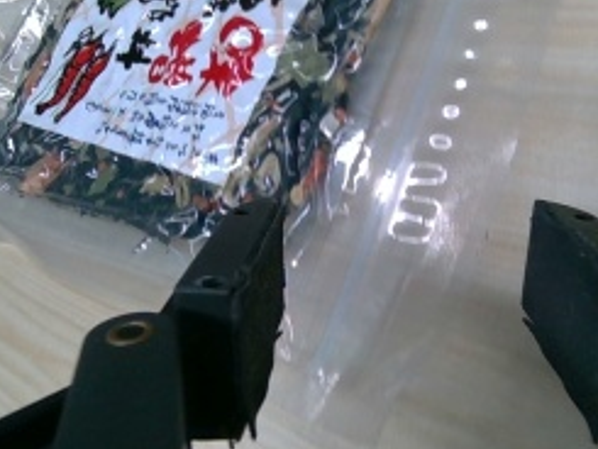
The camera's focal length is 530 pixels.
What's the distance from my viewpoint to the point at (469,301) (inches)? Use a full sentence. The distance from the camera to the point at (469,301) is 5.1 in.
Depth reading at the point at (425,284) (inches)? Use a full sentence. The z-distance from the camera to the point at (425,284) is 5.4 in.
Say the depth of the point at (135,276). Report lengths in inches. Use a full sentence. The picture puts the point at (135,276) at a depth of 7.2 in.
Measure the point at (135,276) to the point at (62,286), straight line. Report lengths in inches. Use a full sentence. The actual distance between the point at (135,276) and the point at (62,286) is close to 1.4 in.
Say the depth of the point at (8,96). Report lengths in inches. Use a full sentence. Measured from the camera, the point at (8,96) is 10.4 in away.
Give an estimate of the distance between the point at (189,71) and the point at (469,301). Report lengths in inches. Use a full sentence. Measured in 3D, the distance from the point at (189,71) to the point at (469,301) is 4.7 in.
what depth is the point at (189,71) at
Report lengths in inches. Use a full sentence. The camera depth at the point at (189,71) is 7.2 in.
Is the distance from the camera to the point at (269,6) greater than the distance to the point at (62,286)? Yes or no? no
